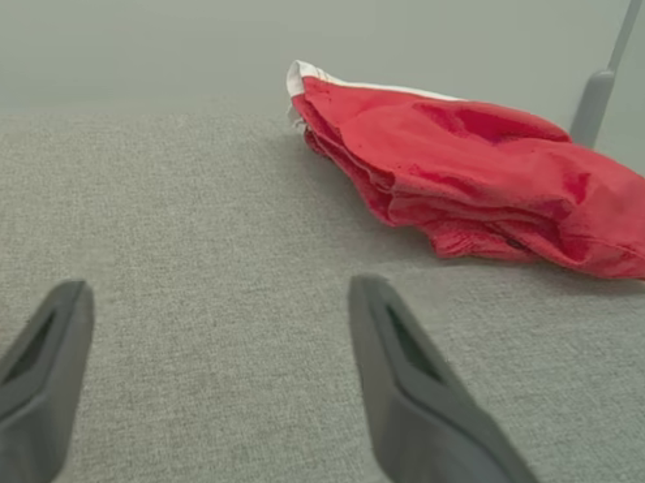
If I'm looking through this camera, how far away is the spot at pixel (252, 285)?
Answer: 0.290m.
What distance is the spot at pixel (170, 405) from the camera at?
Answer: 0.230m.
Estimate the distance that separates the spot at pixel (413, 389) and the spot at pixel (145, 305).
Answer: 0.201m.
